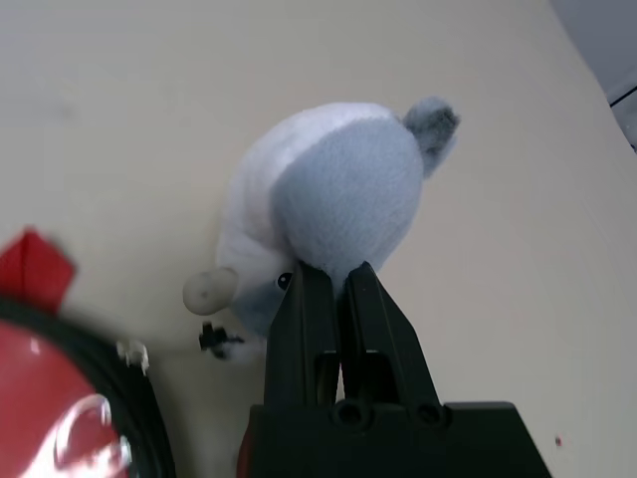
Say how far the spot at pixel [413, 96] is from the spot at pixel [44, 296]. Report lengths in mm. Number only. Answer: 289
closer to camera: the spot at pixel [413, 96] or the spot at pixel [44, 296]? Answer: spot at pixel [44, 296]
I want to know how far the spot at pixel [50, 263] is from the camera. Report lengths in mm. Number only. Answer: 172
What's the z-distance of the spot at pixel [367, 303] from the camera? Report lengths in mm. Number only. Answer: 102
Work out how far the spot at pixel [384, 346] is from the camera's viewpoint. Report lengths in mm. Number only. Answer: 87
